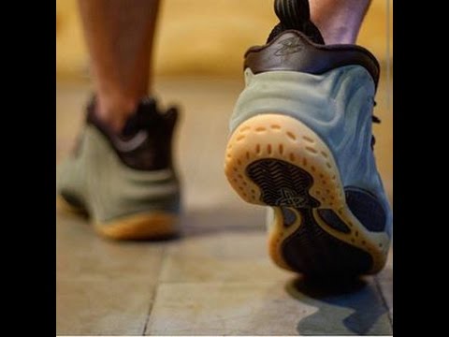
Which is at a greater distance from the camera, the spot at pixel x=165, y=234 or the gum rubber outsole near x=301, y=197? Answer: spot at pixel x=165, y=234
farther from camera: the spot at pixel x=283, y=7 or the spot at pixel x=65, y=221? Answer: spot at pixel x=65, y=221
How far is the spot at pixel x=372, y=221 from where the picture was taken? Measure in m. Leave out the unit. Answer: 1.42
